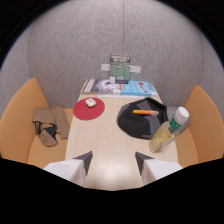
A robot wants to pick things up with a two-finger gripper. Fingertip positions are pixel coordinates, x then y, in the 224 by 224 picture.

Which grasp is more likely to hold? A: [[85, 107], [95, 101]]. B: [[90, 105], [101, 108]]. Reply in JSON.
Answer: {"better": "A", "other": "finger_hits_object"}

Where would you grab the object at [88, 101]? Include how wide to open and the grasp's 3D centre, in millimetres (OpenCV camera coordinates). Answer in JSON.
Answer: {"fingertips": [[86, 107], [96, 102]], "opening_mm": 64, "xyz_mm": [-112, -42, 464]}

